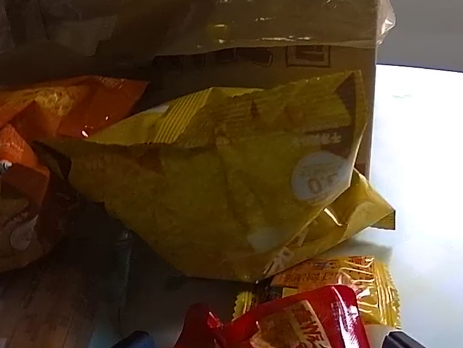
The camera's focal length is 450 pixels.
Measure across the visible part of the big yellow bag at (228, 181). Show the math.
True span ≈ 7.9 cm
Edge pixels: (199, 92), (260, 278)
Apparent span = √((260 − 199)² + (278 − 92)²) = 196 px
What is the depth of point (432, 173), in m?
0.28
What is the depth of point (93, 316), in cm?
16.0
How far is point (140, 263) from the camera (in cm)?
22.4
